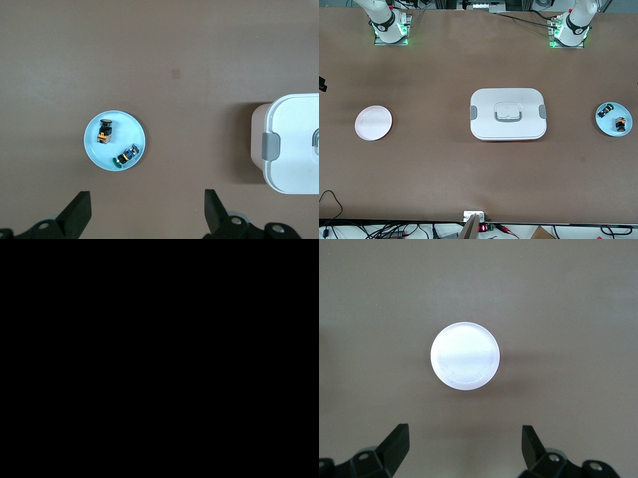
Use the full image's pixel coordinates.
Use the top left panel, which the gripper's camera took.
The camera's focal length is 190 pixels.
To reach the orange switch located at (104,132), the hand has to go left.
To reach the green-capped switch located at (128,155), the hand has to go left.
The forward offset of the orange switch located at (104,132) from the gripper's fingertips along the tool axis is 39.2 cm.
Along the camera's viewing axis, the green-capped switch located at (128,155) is 56.8 cm out.
